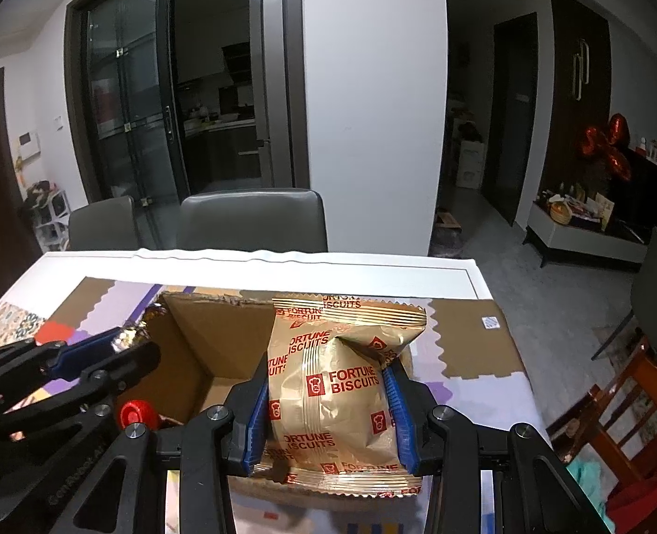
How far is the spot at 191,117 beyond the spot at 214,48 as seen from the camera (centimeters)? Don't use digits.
fifty-nine centimetres
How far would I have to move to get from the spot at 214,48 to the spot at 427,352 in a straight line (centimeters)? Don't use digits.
three hundred seventy-eight centimetres
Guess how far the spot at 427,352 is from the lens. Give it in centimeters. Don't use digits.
thirty-seven centimetres
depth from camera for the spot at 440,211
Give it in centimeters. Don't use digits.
one hundred ninety-nine centimetres
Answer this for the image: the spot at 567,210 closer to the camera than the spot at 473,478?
no
